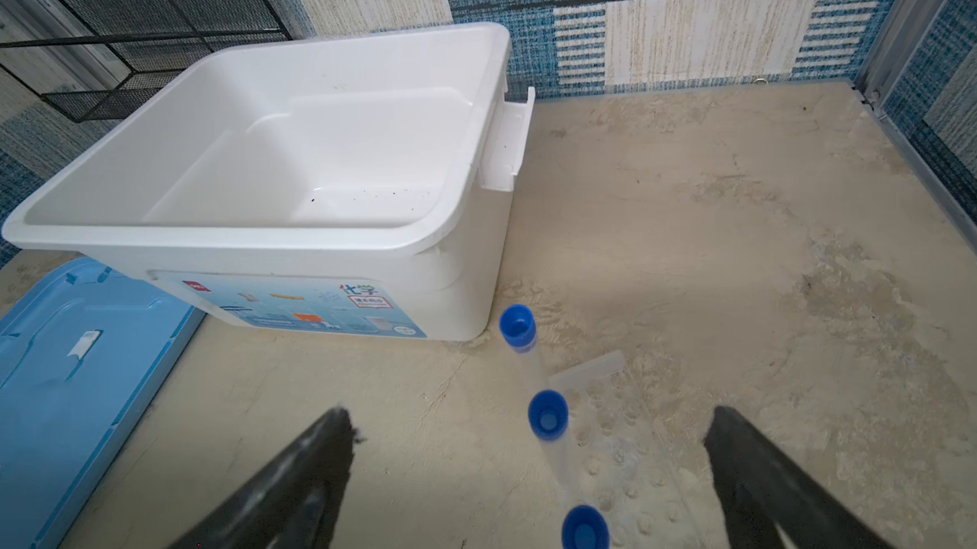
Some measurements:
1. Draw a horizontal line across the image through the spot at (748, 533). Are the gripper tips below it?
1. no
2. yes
1
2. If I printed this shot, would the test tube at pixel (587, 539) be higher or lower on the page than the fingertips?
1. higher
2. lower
2
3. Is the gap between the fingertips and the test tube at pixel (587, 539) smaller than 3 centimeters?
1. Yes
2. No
2
